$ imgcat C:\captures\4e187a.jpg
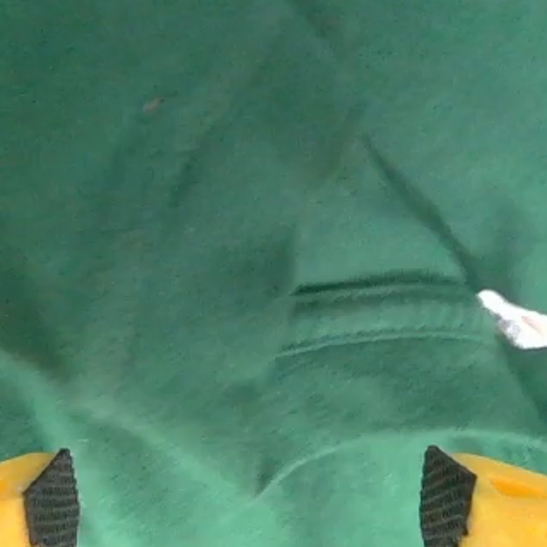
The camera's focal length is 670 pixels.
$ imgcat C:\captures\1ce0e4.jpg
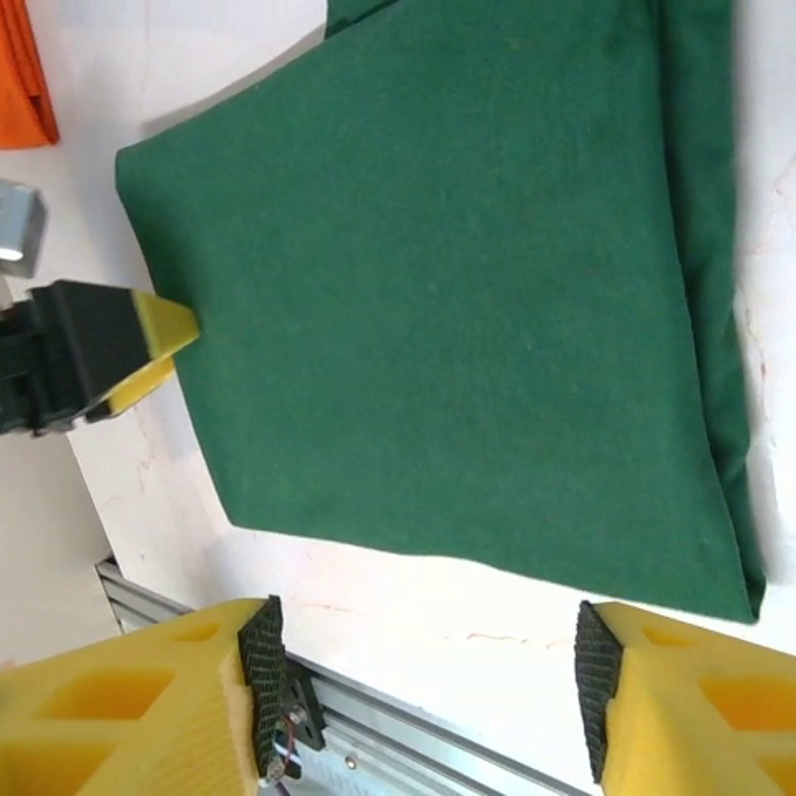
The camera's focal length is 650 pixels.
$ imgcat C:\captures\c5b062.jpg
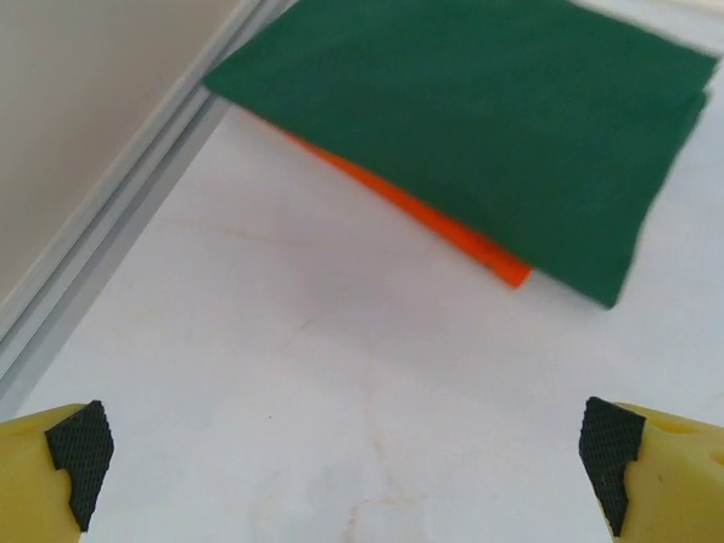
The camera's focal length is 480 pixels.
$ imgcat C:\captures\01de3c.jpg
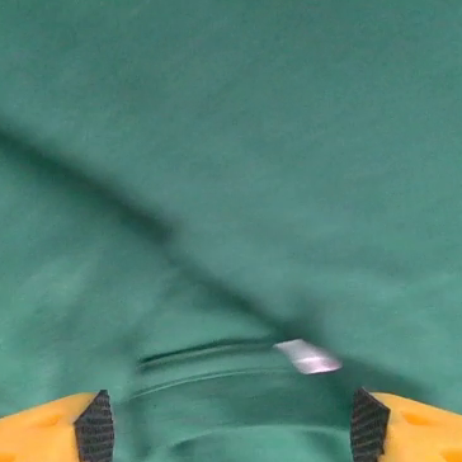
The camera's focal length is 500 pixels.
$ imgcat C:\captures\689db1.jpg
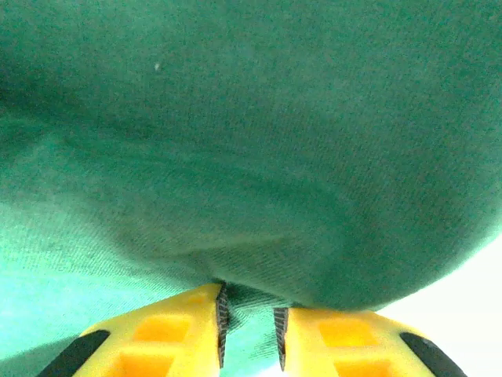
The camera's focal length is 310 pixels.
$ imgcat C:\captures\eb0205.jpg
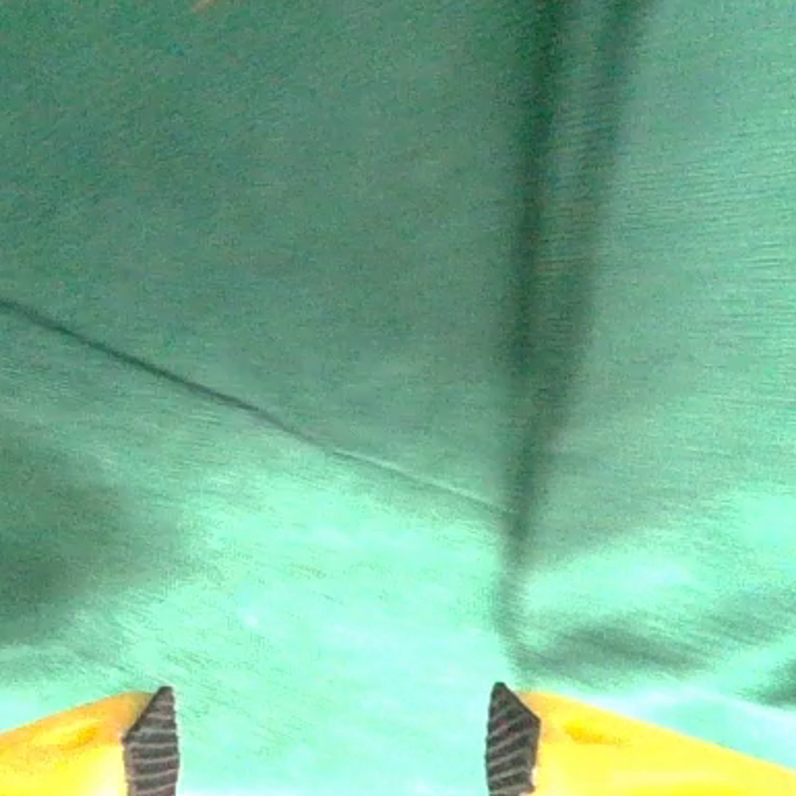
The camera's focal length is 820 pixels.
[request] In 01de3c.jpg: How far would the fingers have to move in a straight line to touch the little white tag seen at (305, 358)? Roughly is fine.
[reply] 0.11 metres away.
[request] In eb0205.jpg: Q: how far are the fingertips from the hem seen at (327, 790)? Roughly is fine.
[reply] approx 0.06 metres
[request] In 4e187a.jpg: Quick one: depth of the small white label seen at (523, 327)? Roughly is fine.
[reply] Depth: 0.16 metres.
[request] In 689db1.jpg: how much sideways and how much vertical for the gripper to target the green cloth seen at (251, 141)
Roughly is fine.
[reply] It needs 0.00 metres to the left and 0.05 metres up.
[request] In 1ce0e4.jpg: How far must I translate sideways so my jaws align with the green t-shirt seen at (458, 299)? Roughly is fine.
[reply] Around 0.01 metres to the right.
